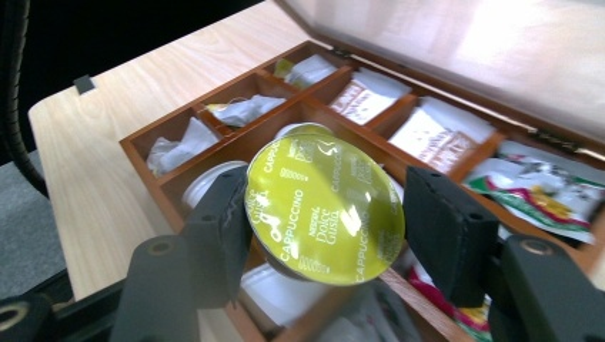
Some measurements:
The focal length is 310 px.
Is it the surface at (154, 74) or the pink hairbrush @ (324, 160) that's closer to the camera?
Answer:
pink hairbrush not found
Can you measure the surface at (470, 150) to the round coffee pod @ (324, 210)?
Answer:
about 0.155m
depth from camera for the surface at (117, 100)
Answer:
about 0.376m
